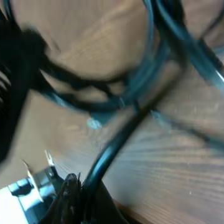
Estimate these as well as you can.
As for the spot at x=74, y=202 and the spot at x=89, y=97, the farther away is the spot at x=89, y=97.
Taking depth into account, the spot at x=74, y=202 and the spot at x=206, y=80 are 169 millimetres apart.
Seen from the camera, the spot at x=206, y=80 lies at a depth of 192 millimetres.
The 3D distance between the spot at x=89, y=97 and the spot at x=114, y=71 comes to 99 millimetres.
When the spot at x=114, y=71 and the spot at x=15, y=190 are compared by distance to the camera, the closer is the spot at x=114, y=71.
